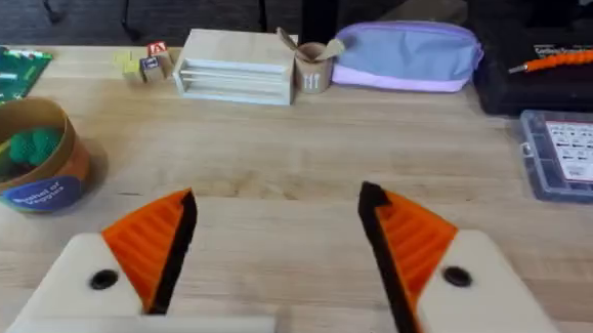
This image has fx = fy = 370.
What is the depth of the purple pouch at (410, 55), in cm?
60.2
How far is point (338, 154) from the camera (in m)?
0.568
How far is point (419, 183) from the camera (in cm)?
53.4
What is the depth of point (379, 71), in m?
0.614
